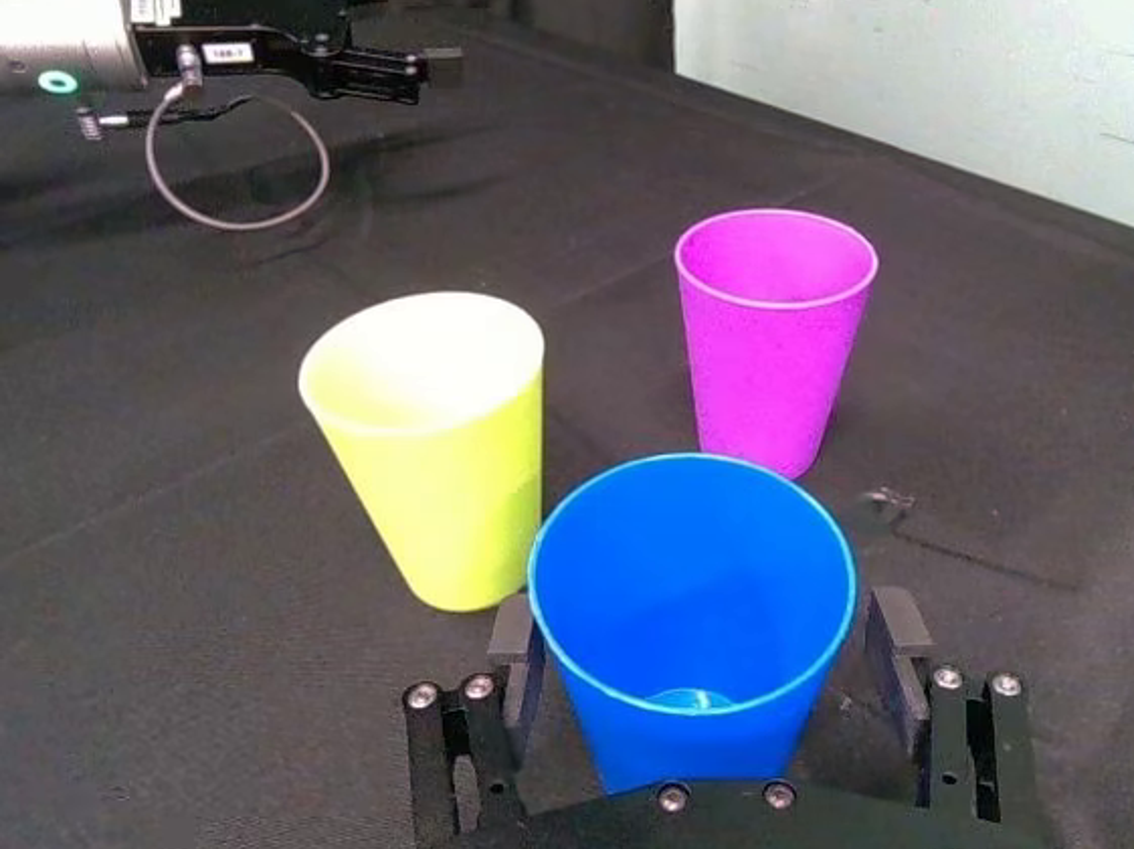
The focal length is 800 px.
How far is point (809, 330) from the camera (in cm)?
23.4
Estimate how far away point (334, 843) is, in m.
0.192
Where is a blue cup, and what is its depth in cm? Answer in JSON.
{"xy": [694, 583], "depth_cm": 19.1}
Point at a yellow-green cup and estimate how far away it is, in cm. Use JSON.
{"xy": [425, 385], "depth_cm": 24.0}
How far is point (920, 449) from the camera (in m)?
0.300
